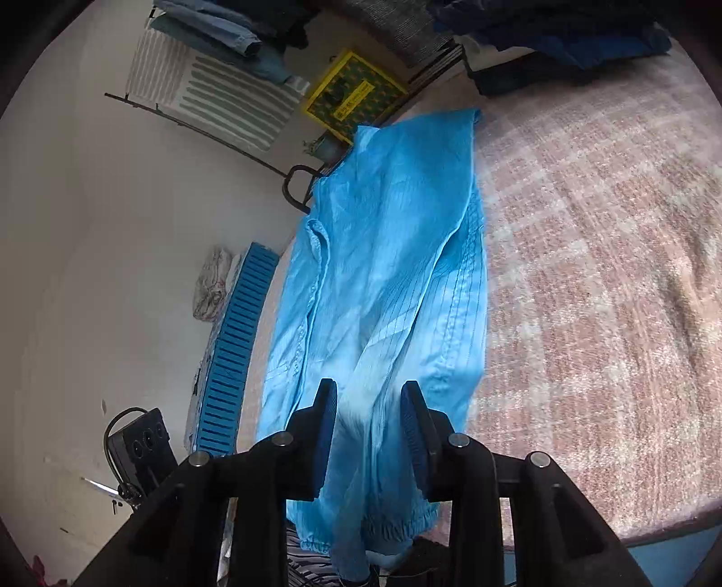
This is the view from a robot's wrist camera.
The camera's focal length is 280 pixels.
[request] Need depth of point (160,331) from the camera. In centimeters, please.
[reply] 233.2 cm
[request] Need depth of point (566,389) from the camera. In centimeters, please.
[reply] 11.8 cm
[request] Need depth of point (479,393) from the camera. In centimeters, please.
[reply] 16.3 cm
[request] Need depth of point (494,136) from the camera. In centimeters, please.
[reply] 22.7 cm
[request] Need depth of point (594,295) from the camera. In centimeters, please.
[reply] 11.9 cm
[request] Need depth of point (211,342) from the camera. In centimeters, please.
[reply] 206.5 cm
